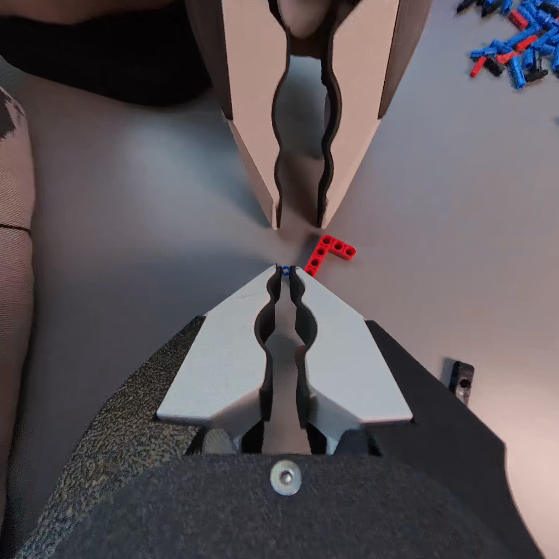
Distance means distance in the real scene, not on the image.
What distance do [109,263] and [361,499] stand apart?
19.0 cm

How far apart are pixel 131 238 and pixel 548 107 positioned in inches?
11.95

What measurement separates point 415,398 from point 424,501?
25 millimetres

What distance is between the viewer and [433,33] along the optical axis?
0.681 feet

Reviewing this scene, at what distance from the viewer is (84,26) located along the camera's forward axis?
0.198m

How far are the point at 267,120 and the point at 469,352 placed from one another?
169 mm

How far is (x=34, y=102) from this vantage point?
21.3cm

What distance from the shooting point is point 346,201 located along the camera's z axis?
17.9 centimetres

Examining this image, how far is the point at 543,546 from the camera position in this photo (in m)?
0.125

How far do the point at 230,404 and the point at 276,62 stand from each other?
5.22 inches

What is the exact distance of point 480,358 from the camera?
15.0 cm

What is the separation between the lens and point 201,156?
7.63 inches

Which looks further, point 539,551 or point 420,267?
point 420,267

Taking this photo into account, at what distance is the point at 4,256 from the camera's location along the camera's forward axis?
5.73 inches

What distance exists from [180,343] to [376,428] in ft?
0.202

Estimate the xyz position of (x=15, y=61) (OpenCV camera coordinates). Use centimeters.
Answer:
(-19.7, -16.1, 21.3)

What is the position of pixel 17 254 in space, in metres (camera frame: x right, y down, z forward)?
(-0.145, -0.013, 0.152)

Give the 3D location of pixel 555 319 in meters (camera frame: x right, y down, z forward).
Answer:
(0.167, 0.025, 0.152)

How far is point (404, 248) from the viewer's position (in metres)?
0.169

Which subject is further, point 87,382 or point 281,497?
point 87,382
